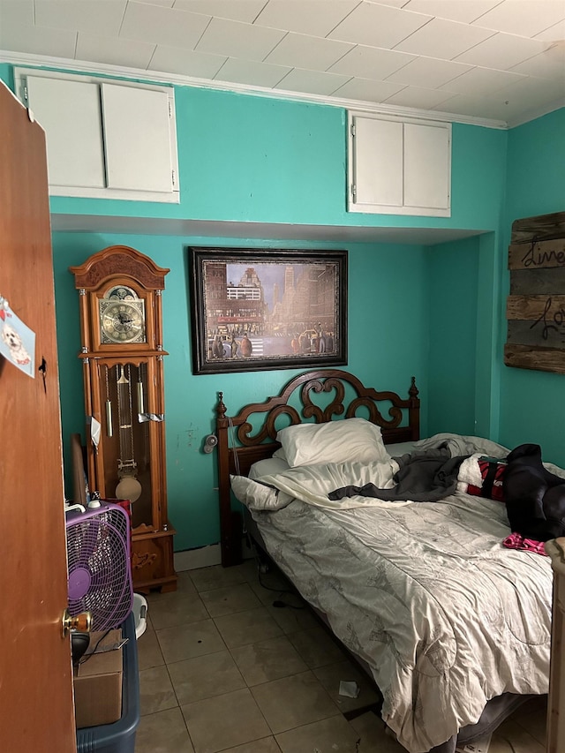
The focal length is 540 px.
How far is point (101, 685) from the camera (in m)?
1.589
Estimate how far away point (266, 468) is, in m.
3.205
